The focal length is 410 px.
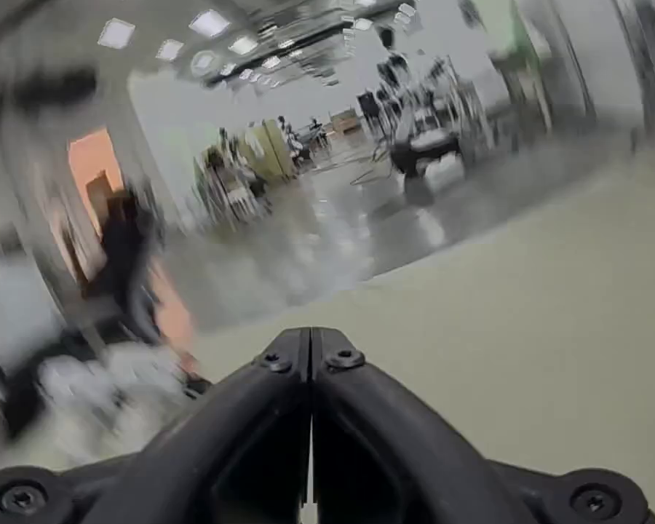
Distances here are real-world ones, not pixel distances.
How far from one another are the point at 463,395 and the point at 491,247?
40.9 cm

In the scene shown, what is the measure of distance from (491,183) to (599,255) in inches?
85.29

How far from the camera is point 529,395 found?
0.46 m

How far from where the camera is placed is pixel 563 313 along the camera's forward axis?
0.55m

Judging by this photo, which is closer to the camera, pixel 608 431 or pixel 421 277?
pixel 608 431

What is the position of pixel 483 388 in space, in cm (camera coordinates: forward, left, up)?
(51.7, -20.2, -17.6)

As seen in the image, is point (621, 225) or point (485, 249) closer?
point (621, 225)

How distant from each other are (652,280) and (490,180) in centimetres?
237.7

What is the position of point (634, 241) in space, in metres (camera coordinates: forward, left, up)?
(0.562, -0.501, 0.001)

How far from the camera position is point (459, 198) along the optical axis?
271.2cm

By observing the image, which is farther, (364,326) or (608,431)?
(364,326)

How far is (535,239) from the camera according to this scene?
76.7cm

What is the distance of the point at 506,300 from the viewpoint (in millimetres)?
657

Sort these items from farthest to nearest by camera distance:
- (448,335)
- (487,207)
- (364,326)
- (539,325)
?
1. (487,207)
2. (364,326)
3. (448,335)
4. (539,325)

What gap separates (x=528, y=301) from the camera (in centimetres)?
61.8

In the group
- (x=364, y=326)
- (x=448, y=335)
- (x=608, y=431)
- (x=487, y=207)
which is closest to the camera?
(x=608, y=431)

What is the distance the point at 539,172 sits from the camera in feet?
7.47

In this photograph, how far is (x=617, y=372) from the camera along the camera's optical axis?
40.0 centimetres

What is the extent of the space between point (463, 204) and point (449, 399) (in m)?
2.21

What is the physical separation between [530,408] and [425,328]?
0.956ft

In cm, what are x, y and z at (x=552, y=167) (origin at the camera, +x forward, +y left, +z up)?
(222.3, -136.4, 49.9)

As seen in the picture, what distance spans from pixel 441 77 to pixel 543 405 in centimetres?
398.6

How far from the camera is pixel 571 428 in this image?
0.38m
